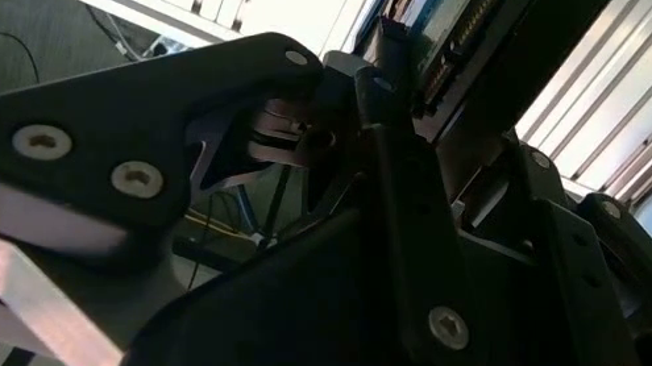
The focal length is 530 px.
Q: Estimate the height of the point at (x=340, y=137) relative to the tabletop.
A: 370 mm
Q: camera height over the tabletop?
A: 464 mm
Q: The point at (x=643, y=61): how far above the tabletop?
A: 0 mm
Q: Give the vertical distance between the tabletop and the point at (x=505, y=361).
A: 421 mm
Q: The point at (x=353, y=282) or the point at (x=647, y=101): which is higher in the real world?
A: the point at (x=353, y=282)
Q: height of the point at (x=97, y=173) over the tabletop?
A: 413 mm
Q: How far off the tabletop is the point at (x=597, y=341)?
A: 419 mm
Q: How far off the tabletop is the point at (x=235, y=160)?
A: 383 mm
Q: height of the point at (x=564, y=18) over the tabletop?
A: 359 mm
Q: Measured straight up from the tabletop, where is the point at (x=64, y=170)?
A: 415 mm
